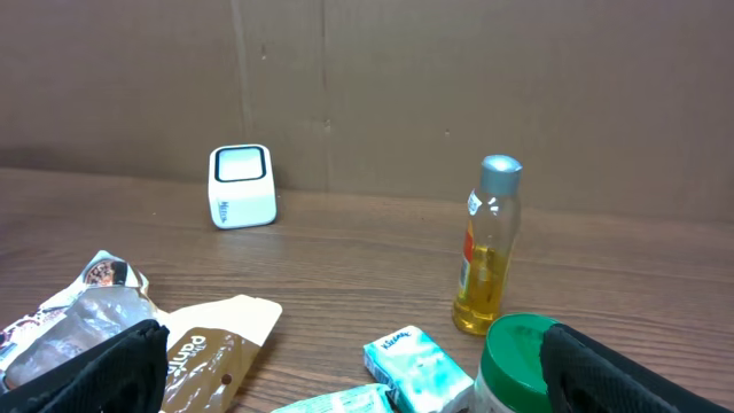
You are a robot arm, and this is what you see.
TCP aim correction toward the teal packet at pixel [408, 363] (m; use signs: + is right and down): 0.033, 0.155
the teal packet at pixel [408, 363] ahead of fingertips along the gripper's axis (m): 0.135
